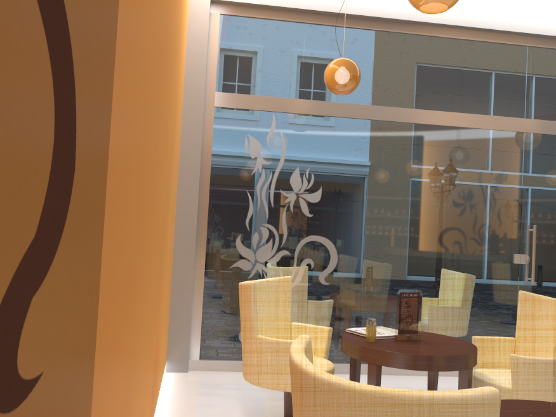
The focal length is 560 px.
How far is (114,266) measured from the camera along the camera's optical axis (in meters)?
1.43

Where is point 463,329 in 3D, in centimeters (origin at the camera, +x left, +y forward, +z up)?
(-186, 566, -121)

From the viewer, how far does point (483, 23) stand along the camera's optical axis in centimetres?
569

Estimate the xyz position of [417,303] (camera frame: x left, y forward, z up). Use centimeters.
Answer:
(-94, 378, -64)

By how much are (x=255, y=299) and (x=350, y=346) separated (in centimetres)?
67

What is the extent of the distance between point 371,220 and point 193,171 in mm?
1796

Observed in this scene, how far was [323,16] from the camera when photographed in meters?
5.54

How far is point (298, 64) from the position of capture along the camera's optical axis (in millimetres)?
5499

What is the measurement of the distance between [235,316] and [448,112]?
115 inches

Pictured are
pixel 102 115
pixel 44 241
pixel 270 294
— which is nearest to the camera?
pixel 44 241

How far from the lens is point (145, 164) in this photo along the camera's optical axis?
208 centimetres

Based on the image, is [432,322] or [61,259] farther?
[432,322]

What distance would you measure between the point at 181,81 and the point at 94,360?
389 centimetres

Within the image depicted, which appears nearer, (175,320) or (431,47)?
(175,320)

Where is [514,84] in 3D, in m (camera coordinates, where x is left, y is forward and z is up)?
(-2.43, 5.82, 1.27)

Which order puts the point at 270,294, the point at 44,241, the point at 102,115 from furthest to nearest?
1. the point at 270,294
2. the point at 102,115
3. the point at 44,241

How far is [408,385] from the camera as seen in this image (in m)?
5.19

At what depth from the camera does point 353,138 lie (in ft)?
18.2

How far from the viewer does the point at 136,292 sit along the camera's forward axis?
201 cm

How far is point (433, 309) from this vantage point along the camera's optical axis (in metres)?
5.62

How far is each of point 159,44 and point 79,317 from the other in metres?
1.62

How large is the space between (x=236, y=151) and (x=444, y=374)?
118 inches
